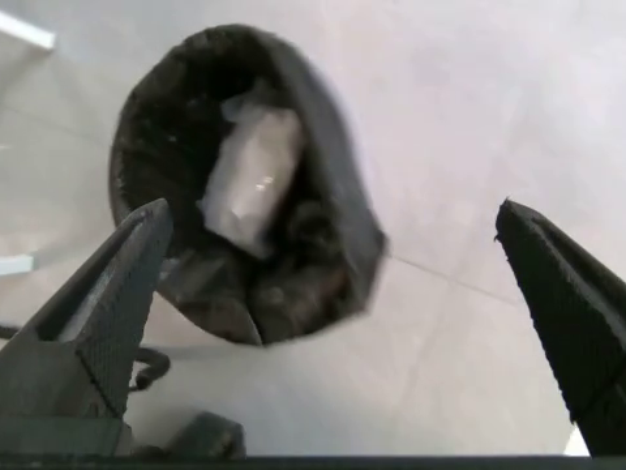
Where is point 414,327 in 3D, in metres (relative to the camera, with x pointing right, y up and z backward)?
(0.143, -0.129, -0.598)

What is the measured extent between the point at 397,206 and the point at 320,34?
0.259m

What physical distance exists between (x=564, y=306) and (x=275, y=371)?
1.897 feet

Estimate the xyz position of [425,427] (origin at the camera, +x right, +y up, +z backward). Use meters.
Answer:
(0.163, -0.278, -0.610)

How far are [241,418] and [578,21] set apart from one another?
715 mm

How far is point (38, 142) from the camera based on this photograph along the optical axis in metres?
0.688

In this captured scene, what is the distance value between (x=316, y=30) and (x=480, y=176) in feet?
0.978

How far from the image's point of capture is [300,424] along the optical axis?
642mm

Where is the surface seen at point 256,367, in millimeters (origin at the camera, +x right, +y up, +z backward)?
(-86, -203, -646)

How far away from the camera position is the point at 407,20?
55.3cm

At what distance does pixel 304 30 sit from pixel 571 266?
0.560 m

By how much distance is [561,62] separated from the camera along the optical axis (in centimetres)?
52.6

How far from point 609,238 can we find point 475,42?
11.98 inches

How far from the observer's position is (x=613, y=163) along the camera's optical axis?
0.529 m

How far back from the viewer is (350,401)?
24.61 inches

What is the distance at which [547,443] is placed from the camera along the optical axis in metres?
0.583

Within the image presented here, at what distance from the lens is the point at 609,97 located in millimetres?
521

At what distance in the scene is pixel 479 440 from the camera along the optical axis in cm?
59.9
